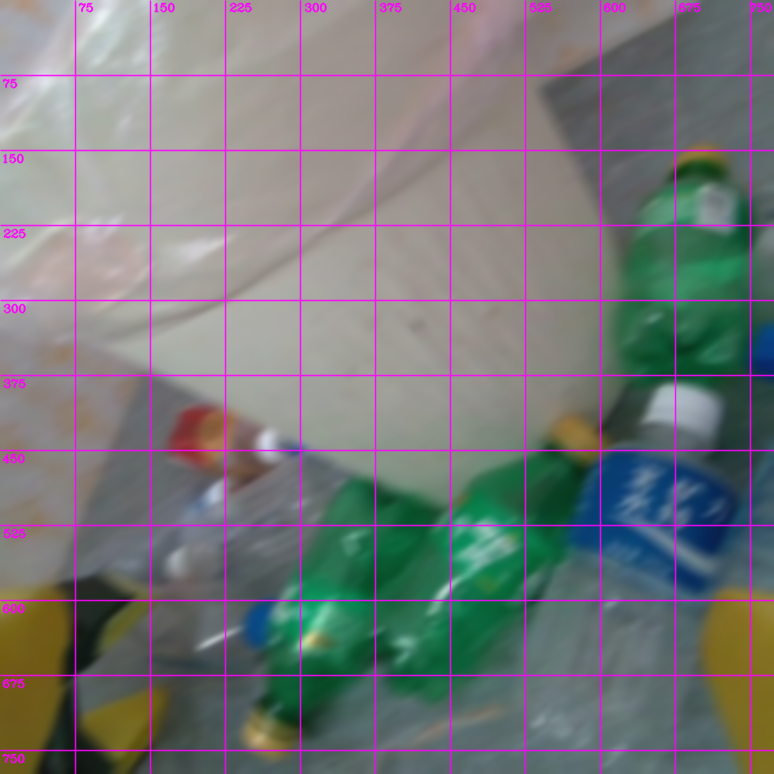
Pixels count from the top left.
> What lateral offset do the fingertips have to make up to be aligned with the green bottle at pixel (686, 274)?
right: 5.7 inches
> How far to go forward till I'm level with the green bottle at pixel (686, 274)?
~8.9 inches
